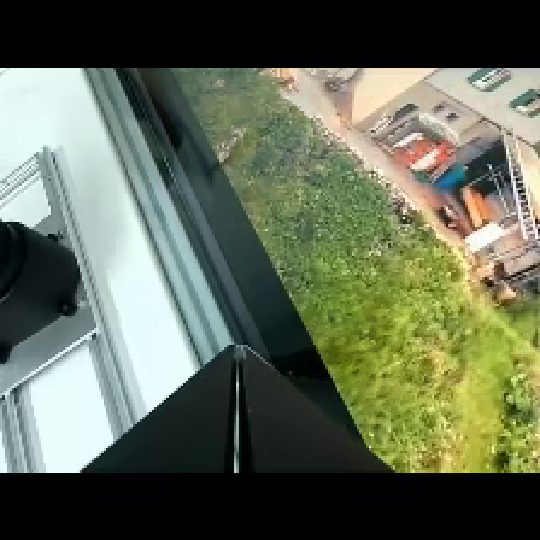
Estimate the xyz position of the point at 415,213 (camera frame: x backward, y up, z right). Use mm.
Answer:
(-483, 75, 158)

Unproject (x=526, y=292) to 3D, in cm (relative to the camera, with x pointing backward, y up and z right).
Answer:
(-41.5, 0.5, 21.9)

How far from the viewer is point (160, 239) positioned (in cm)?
63.2

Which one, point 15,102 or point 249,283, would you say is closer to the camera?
point 249,283

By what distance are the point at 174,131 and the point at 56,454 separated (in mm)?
405

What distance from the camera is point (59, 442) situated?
0.59 m

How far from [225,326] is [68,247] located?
0.854ft

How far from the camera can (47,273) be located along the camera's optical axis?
612 mm

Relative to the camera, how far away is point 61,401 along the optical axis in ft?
2.01

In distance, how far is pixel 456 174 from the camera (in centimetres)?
48.0

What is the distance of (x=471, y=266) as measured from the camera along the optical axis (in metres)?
0.44

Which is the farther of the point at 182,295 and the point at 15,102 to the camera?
the point at 15,102

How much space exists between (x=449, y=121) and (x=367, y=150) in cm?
7.6

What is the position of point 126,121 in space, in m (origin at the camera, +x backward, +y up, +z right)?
(-0.746, 0.240, -0.146)

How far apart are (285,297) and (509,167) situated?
0.716 ft

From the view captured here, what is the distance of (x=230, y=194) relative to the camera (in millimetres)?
604

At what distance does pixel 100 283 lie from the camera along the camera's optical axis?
0.66 metres

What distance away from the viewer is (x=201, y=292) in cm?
57.5

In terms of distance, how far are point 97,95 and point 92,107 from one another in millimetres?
21

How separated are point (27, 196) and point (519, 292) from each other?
652 millimetres

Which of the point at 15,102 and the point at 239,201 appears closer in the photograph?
the point at 239,201
